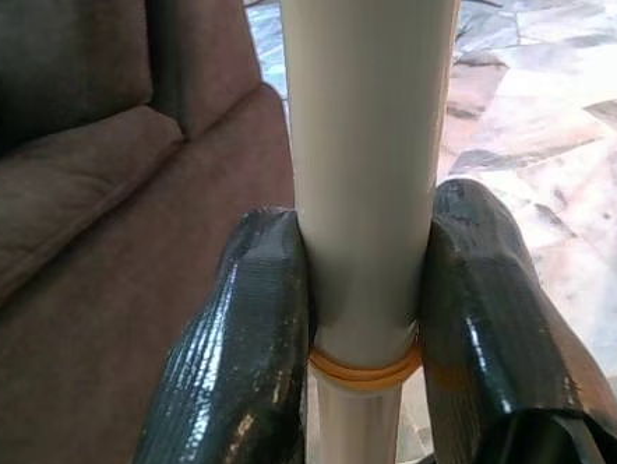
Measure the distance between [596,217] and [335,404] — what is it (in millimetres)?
1164

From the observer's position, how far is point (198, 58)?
779mm

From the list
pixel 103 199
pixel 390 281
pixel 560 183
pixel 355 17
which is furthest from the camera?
pixel 560 183

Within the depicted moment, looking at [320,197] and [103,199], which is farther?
[103,199]

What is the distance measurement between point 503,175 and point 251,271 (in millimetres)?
1294

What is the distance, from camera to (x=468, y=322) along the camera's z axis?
2.57 inches

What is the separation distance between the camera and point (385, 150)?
71mm

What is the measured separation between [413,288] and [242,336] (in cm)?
3.5

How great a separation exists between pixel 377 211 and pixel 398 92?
0.017 m

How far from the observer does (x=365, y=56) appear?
0.210ft

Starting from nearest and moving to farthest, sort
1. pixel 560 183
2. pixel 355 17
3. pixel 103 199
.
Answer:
1. pixel 355 17
2. pixel 103 199
3. pixel 560 183

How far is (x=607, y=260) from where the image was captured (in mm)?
1029

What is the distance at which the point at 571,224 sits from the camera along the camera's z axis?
3.662 feet

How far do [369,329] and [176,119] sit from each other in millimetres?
731

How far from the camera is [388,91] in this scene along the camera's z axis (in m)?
0.066

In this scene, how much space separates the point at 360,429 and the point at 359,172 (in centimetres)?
6.2

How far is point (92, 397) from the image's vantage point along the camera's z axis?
69.7cm

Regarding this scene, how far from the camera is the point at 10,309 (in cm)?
57.4

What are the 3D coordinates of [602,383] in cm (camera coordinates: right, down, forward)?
(3.2, 1.7, 6.2)

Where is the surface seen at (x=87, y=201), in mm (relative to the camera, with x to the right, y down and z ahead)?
(-248, -34, 640)

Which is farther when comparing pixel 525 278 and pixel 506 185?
pixel 506 185

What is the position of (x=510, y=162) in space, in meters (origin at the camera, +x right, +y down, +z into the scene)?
(0.470, -0.162, 1.306)
